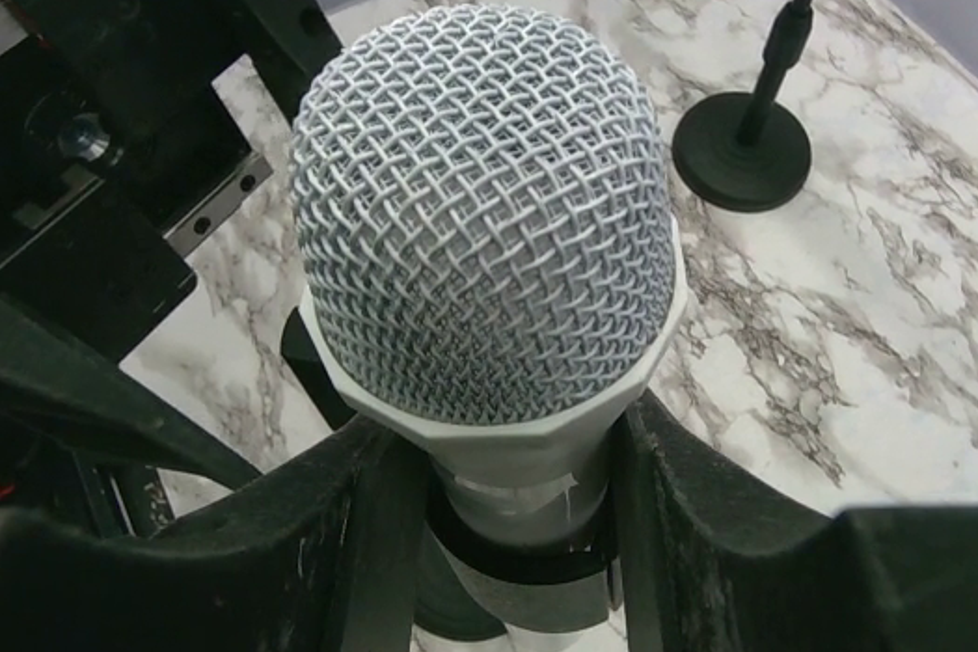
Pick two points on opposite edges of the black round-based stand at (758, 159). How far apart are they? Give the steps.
Actual size: about 10.7 cm
Edges: (676, 128), (806, 177)
Size in pixels = sqrt((806 - 676)^2 + (177 - 128)^2) = 139 px
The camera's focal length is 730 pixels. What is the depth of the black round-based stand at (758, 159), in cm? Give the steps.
Distance = focal length * actual size / size in pixels = 730 * 10.7 / 139 = 56.2 cm
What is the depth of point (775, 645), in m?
0.049
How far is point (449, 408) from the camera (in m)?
0.085
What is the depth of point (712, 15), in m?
0.656
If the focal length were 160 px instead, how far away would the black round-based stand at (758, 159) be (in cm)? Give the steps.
Distance = focal length * actual size / size in pixels = 160 * 10.7 / 139 = 12.3 cm
